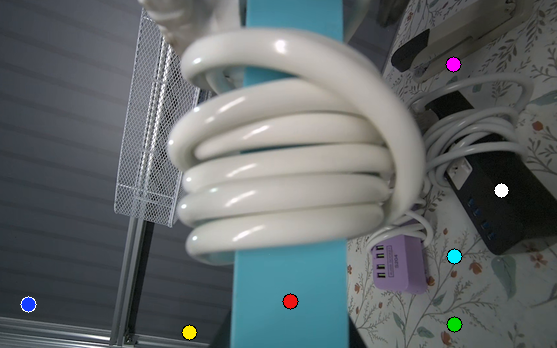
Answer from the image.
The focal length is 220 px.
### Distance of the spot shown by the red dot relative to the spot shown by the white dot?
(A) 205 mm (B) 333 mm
(A) 205 mm

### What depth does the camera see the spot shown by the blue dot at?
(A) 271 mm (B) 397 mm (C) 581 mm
(C) 581 mm

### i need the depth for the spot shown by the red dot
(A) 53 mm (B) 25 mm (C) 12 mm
(A) 53 mm

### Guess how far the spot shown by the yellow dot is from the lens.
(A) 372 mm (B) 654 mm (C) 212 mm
(B) 654 mm

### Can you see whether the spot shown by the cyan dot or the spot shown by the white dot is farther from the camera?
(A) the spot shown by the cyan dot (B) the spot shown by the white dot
(A) the spot shown by the cyan dot

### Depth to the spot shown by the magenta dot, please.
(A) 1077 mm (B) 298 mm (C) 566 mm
(B) 298 mm

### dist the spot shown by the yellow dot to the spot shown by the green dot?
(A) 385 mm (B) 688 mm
(B) 688 mm

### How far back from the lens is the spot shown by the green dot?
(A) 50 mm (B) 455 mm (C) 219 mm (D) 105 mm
(C) 219 mm

